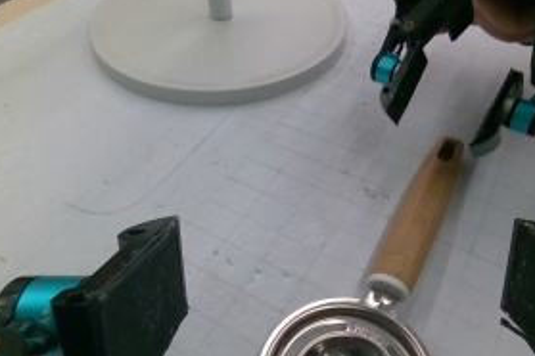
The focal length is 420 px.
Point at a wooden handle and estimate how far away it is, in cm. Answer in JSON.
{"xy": [409, 240], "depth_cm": 20.2}
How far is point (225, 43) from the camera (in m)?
0.319
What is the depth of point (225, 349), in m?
0.188
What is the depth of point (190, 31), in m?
0.327
